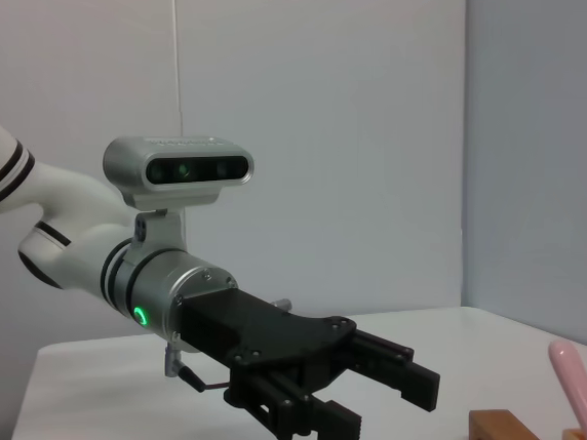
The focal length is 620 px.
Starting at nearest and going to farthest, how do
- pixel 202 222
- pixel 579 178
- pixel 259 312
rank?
pixel 259 312
pixel 579 178
pixel 202 222

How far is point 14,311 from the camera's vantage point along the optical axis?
781 millimetres

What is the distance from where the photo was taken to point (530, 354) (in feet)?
2.277

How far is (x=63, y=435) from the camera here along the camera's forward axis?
49.1cm

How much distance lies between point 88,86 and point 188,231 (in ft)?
0.721

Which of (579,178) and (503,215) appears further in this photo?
(503,215)

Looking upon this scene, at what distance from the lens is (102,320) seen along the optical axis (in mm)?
810

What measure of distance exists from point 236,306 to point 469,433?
8.11 inches

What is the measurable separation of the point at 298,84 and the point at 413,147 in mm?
193

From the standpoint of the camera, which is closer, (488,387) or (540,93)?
(488,387)

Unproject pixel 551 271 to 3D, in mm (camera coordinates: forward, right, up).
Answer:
(777, 319, -64)

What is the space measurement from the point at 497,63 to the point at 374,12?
0.182m

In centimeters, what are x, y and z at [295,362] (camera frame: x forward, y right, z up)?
(33.4, 0.1, -7.7)

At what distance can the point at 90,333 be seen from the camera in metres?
0.807

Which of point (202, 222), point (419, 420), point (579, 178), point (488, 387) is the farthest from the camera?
point (202, 222)

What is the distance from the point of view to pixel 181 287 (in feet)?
1.315

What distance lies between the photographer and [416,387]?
35.2cm

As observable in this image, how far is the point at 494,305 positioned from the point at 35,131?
2.143ft

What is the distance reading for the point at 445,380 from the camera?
24.00 inches

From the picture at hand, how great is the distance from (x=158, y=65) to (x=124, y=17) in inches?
2.72

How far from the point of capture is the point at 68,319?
2.619ft

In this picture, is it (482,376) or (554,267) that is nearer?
(482,376)

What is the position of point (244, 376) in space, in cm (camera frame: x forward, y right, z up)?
(32.8, -2.6, -8.3)
